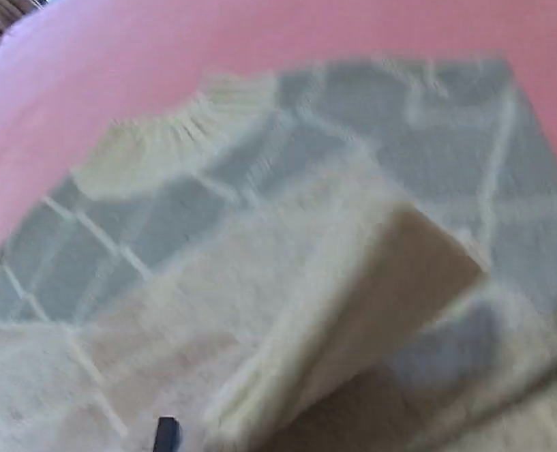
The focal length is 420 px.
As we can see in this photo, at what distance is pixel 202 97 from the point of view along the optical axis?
31.8 cm

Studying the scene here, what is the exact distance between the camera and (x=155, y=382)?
6.81 inches

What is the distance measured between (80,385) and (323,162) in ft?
0.586

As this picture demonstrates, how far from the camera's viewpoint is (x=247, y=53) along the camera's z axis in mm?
341

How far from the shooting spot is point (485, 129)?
211 millimetres

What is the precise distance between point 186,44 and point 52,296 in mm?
287

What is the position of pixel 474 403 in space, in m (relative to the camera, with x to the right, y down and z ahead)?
(0.076, 0.061, 0.135)

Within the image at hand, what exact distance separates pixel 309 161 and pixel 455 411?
0.154 m

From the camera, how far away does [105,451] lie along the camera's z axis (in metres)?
0.161

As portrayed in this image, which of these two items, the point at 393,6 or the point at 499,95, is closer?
the point at 499,95

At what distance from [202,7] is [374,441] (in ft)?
1.572

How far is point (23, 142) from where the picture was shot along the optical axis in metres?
0.447

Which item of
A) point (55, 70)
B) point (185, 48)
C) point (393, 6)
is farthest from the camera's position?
point (55, 70)

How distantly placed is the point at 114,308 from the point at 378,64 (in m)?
0.232

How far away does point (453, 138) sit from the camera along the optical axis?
0.215m

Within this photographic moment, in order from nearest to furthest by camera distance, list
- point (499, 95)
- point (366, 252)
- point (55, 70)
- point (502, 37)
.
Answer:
1. point (366, 252)
2. point (499, 95)
3. point (502, 37)
4. point (55, 70)

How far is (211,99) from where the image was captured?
0.309 meters

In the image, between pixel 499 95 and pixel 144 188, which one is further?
pixel 144 188

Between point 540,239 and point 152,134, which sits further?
point 152,134

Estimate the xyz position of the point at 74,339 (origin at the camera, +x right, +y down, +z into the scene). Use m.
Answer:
(-0.113, 0.060, 0.206)

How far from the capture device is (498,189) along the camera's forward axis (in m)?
0.188

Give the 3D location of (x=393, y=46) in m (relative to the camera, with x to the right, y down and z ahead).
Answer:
(0.089, -0.135, 0.283)

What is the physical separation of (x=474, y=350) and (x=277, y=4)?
1.198 ft
